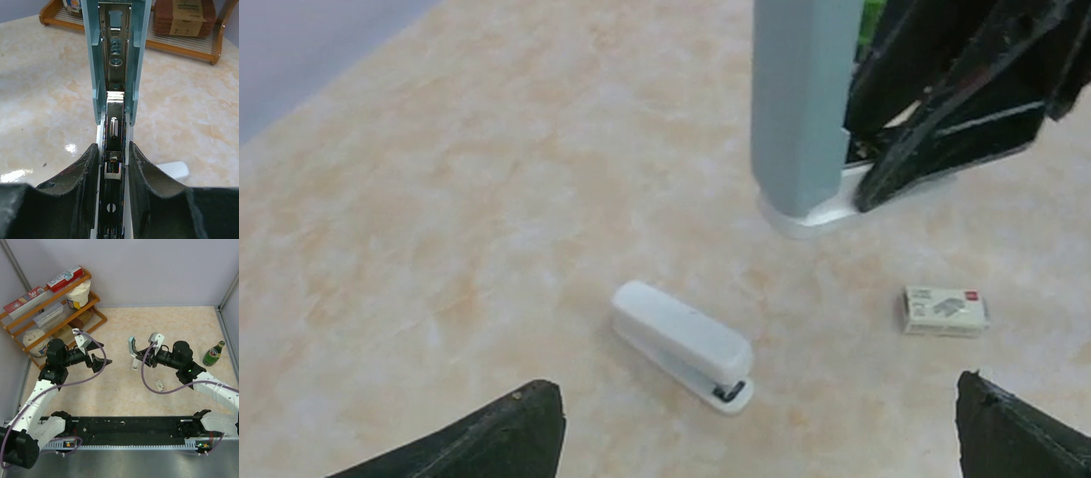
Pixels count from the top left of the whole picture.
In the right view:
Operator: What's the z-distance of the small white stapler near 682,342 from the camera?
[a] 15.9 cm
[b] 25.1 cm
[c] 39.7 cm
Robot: c
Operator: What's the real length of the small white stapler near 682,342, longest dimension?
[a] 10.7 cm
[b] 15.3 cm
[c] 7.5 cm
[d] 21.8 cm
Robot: a
